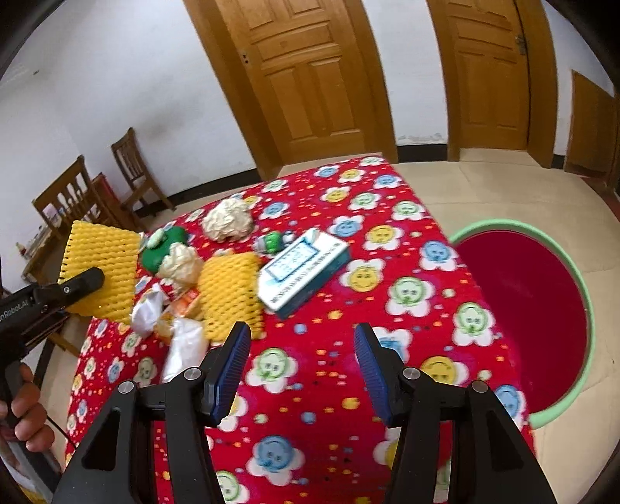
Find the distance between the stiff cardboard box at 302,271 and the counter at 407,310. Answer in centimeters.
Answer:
Roughly 9.3 cm
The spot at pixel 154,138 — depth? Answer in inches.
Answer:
Roughly 57.8 in
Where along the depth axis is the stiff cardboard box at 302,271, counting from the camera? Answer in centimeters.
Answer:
Roughly 20.6 cm
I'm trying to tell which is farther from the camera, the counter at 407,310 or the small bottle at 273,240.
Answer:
The small bottle
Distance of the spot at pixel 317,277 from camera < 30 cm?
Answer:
Yep
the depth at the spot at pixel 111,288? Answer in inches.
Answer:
Roughly 6.1 in
